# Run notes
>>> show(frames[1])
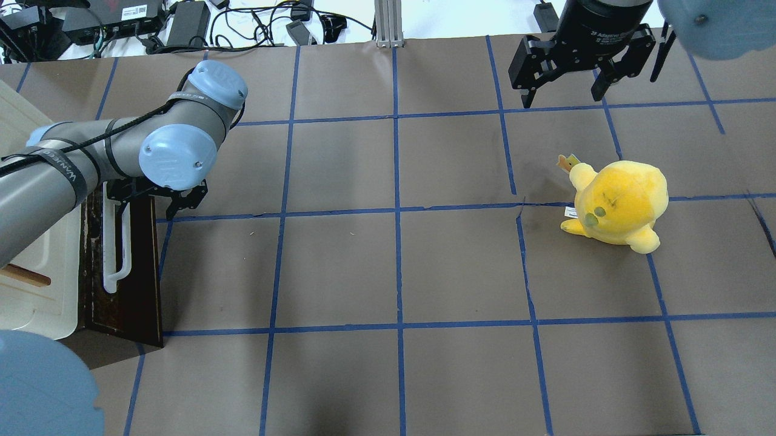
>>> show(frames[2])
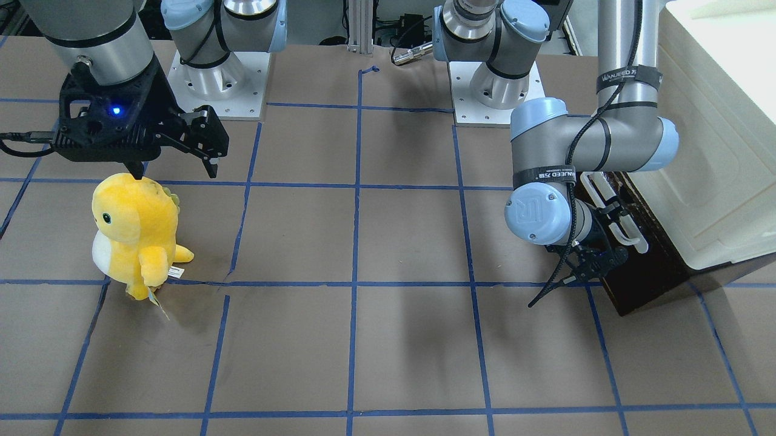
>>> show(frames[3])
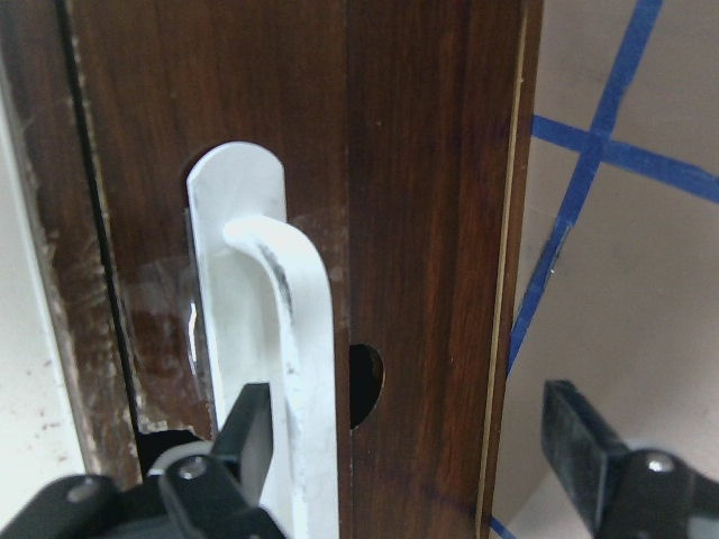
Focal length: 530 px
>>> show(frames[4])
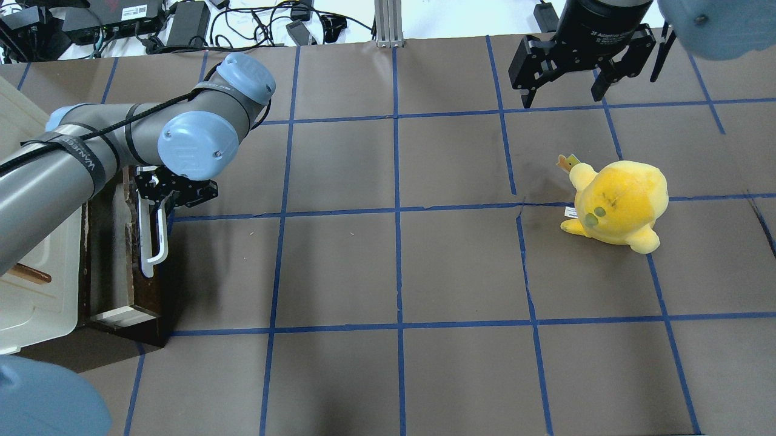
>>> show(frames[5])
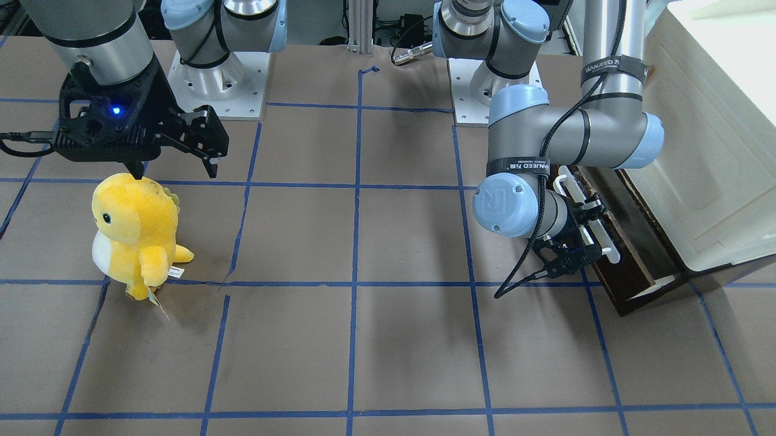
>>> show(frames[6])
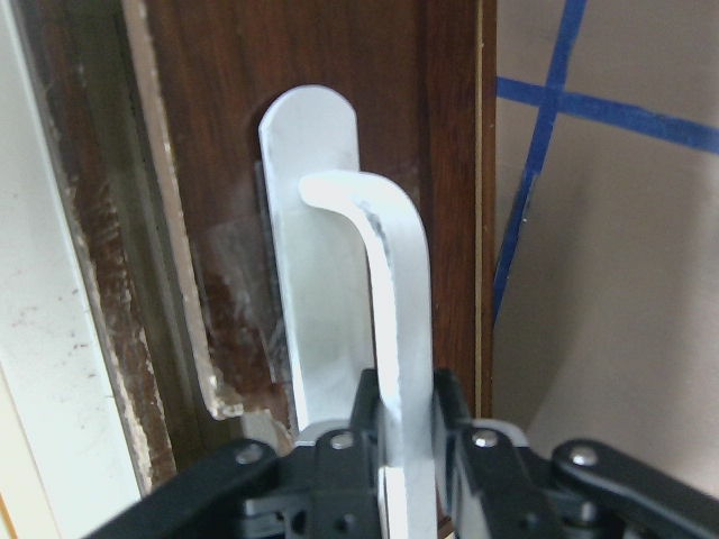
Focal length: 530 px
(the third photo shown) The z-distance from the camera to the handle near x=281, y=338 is 13.5 cm.
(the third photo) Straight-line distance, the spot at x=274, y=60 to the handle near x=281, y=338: 7.9 cm.
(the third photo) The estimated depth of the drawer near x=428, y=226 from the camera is 21.5 cm.
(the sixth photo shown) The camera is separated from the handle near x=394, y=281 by 11.5 cm.
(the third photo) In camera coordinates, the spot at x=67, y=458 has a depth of 14.4 cm.
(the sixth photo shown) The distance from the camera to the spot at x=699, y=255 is 22.1 cm.
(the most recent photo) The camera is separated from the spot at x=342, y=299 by 14.3 cm.
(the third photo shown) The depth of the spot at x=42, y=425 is 13.7 cm.
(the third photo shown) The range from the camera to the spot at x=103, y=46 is 12.0 cm.
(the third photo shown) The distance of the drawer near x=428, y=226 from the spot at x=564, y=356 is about 10.7 cm.
